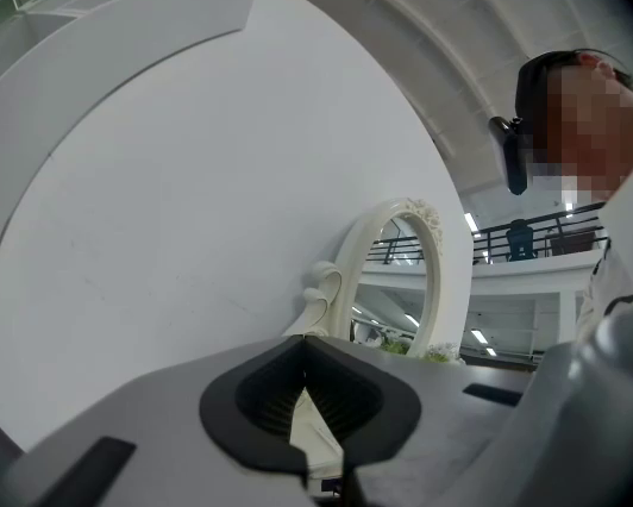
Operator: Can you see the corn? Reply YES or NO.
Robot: NO
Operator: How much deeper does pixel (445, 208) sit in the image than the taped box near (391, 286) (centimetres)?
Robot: I can't tell, because I don't see any taped box.
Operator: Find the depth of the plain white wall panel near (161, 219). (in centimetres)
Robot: The plain white wall panel near (161, 219) is at a depth of 27.9 centimetres.
